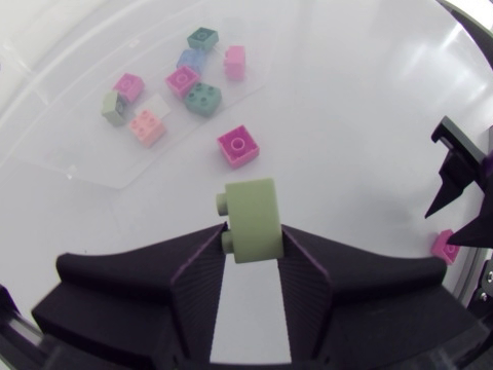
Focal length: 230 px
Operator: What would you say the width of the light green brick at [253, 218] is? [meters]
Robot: 0.020
